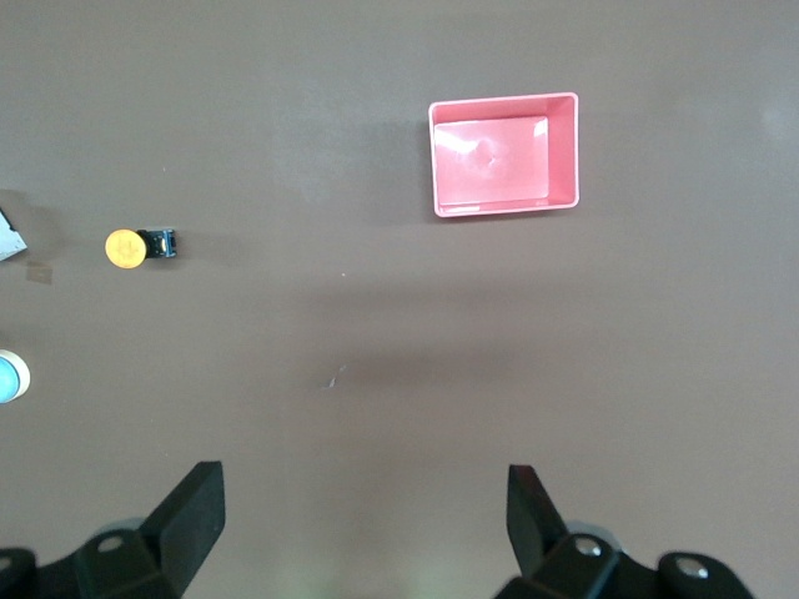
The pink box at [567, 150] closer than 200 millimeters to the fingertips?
no
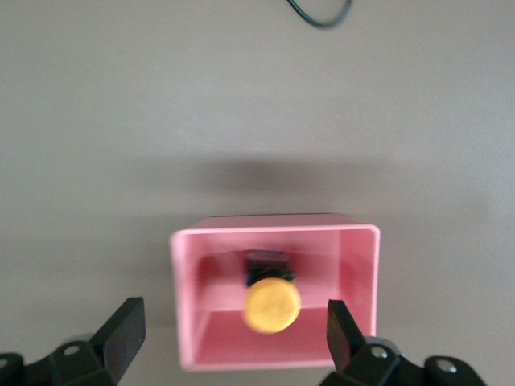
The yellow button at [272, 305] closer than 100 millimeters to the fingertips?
yes
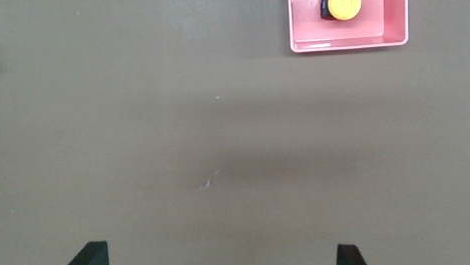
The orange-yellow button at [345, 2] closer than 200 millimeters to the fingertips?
no
